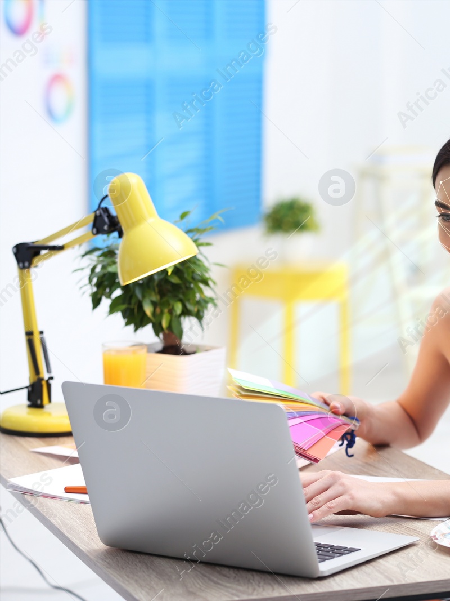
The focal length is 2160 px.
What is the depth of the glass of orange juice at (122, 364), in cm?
353.0
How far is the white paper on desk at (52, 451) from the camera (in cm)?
339.1
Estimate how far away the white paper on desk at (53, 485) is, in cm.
321.7
